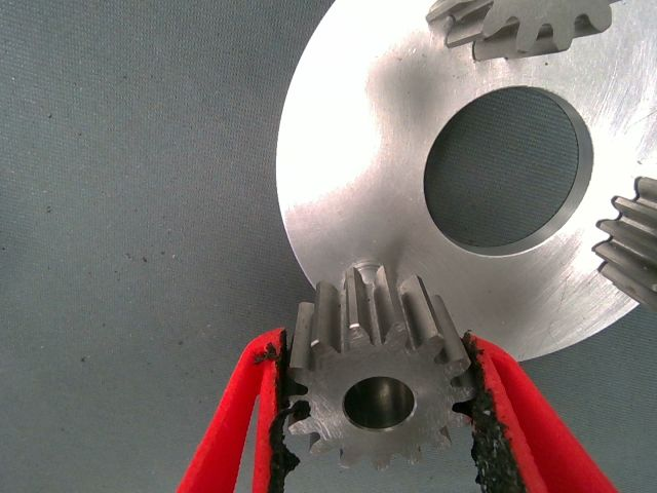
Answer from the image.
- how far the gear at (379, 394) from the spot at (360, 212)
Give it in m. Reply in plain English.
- distance from the gear at (379, 394) to the spot at (360, 212) is roughly 0.057 meters
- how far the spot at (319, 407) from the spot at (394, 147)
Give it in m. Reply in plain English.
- distance from the spot at (319, 407) to the spot at (394, 147) is roughly 0.075 meters
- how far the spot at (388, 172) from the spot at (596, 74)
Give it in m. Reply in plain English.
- distance from the spot at (388, 172) to the spot at (596, 74) is roughly 0.064 meters
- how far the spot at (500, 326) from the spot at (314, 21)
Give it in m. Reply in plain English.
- distance from the spot at (500, 326) to the spot at (314, 21) is roughly 0.115 meters
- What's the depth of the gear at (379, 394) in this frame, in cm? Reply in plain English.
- The gear at (379, 394) is at a depth of 8.8 centimeters.
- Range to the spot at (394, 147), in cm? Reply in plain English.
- The camera is separated from the spot at (394, 147) by 11.8 centimeters.
